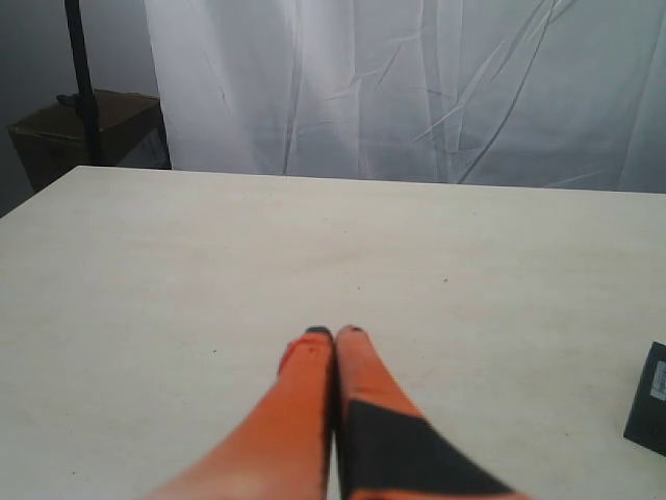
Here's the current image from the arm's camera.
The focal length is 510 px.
* **camera depth of the black stand pole seen at [81, 73]:** 29.5 inches
* **farther item, the brown box seen at [54, 122] vs the spot at pixel [546, 360]:** the brown box seen at [54, 122]
* **deeper of the spot at pixel [211, 234] and the spot at pixel [604, 155]:** the spot at pixel [604, 155]
* **depth of the spot at pixel [617, 435]:** 13.2 inches
* **which farther the spot at pixel [365, 82] or the spot at pixel [156, 390]:** the spot at pixel [365, 82]
